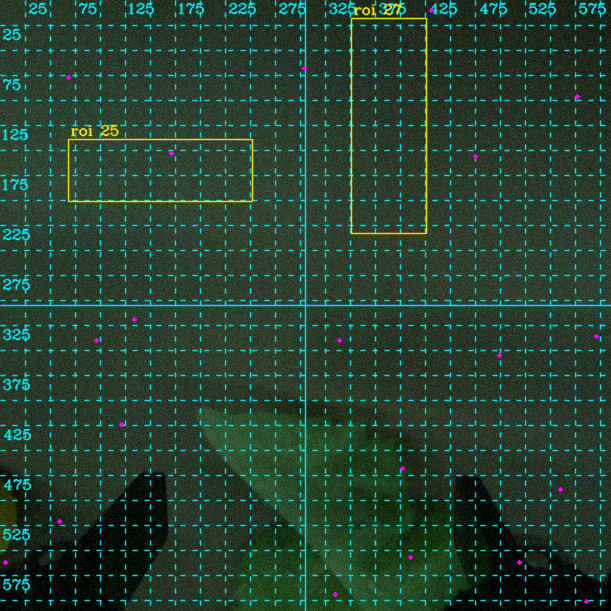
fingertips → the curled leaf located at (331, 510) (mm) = 9
